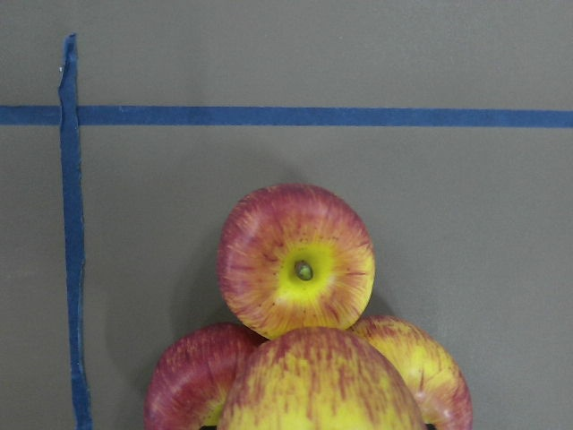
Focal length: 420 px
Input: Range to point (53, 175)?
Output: 21.1 centimetres
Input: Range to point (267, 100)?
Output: 21.9 centimetres
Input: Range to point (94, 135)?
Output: 21.2 centimetres
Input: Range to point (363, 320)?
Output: 20.6 centimetres
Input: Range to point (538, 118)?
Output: 23.4 centimetres
